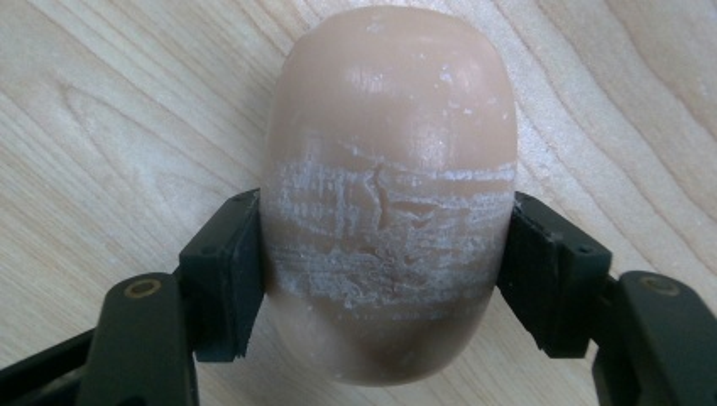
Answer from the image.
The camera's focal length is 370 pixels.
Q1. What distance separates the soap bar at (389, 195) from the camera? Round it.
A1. 6 centimeters.

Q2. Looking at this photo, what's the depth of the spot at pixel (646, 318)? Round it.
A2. 5 centimeters.

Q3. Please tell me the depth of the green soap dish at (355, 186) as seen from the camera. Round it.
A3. I don't see the green soap dish anywhere in the frame.

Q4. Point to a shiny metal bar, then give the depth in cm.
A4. I can't see the shiny metal bar here.

